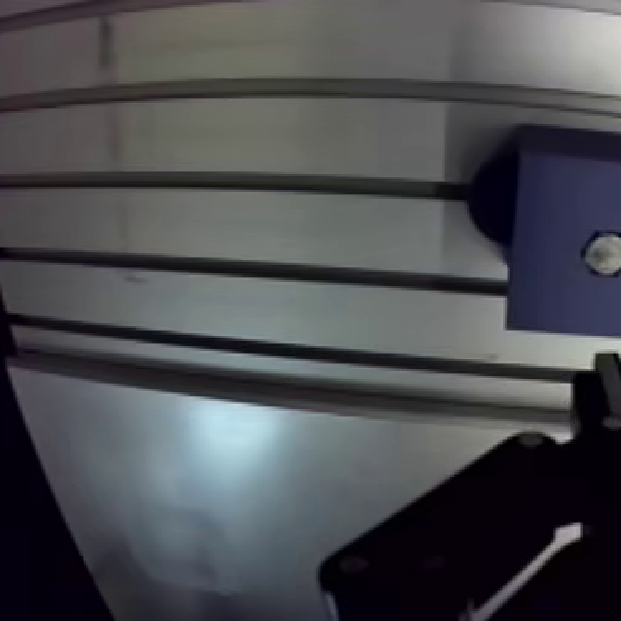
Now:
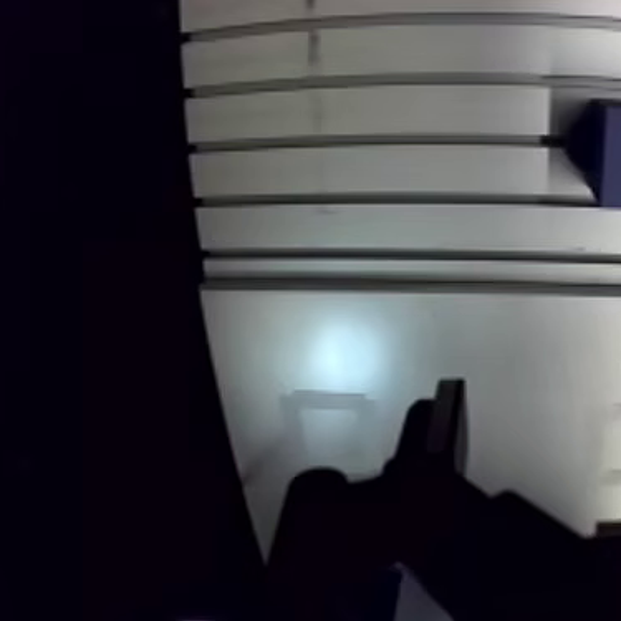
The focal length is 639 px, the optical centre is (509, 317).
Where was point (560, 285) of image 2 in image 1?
[463, 406]
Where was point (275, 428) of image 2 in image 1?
[115, 532]
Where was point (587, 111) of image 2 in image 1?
[505, 148]
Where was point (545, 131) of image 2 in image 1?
[439, 175]
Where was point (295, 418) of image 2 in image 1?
[136, 526]
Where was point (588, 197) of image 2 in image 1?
[504, 284]
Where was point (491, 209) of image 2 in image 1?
[355, 292]
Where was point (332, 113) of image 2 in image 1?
[132, 139]
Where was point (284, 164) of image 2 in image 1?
[81, 211]
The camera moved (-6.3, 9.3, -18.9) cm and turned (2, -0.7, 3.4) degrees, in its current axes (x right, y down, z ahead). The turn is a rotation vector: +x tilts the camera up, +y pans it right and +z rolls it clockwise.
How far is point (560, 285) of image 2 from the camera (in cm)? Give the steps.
Match in image 1: (463, 406)
Lens distortion: small
With the camera's turn undone = (463, 406) rotated by (-2, 0.7, -3.4) degrees = (477, 431)
Shift in y = 431 - 285 = 146 px
Pixels from centre = 431 - 317 = 114 px
Depth = (focal length * move down - pixels from centre * move ahead) / shift = (639 * 9.3 - 114 * (-18.9)) / 146 = (5942.7 - (-2154.6)) / 146 = 8097.3 / 146 = 55.5 cm
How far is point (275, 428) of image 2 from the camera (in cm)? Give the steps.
Match in image 1: (115, 532)
Lens distortion: too large to triangulate
Depth ~ 60.3 cm
